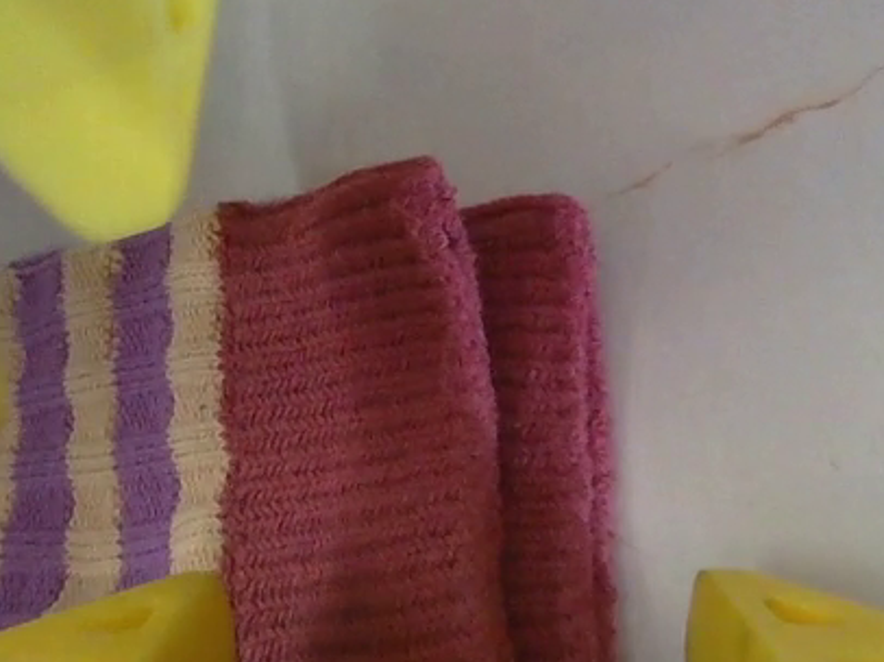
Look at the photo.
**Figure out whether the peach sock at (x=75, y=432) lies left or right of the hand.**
left

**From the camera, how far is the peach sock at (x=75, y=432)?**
approx. 128 millimetres

